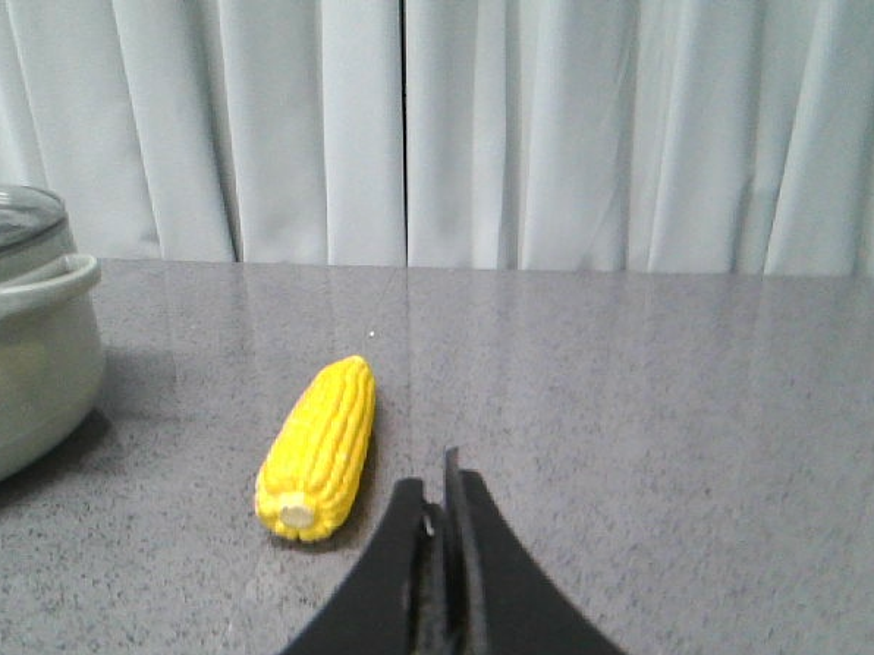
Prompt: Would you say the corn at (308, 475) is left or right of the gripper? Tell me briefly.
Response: Measured against the claw, the corn at (308, 475) lies left.

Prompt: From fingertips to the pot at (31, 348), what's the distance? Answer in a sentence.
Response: The gap from the gripper tips to the pot at (31, 348) is around 35.9cm.

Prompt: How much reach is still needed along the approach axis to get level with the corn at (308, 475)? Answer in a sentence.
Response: The corn at (308, 475) lies ahead of the gripper tips, along the gripper axis, by 21.3cm.

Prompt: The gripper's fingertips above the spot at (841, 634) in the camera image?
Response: Yes.

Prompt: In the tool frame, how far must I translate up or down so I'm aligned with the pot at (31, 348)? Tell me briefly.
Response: Go 7.6cm down.

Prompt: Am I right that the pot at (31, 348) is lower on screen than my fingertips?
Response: No.

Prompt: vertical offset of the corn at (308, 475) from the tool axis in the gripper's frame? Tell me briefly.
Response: Go 12.0cm down.

